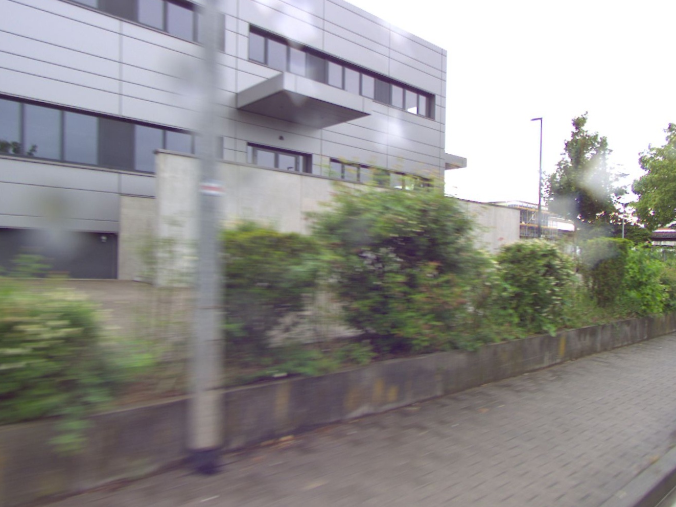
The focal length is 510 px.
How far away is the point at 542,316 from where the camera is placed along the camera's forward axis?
273 inches

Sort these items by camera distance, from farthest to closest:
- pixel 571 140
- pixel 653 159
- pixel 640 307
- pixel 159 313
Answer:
pixel 653 159
pixel 571 140
pixel 640 307
pixel 159 313

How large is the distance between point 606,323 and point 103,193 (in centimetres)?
1281

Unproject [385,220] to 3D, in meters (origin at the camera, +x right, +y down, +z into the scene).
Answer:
(0.41, -0.29, 4.58)

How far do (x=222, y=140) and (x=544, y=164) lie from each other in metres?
16.9

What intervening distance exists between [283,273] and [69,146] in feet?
90.3

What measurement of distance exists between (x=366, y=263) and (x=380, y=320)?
597 mm

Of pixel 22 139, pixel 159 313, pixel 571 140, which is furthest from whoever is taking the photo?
pixel 571 140

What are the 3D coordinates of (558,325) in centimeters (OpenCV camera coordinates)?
(291, 92, 690)

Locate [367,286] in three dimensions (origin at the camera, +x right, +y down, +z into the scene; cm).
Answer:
(27, 29, 472)

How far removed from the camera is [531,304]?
677cm

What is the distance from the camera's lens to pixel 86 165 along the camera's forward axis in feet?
46.1

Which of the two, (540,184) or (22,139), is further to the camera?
(540,184)

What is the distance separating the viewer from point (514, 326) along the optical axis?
648 centimetres

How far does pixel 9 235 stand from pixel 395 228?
40.0 ft

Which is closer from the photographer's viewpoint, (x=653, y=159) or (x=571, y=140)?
(x=571, y=140)

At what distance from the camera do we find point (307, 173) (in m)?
15.9

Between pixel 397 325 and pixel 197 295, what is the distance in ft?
7.01

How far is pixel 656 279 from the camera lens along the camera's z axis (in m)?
9.99

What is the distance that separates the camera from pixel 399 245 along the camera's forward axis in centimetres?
499

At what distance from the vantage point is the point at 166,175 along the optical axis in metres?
12.7

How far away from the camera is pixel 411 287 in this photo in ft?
15.5
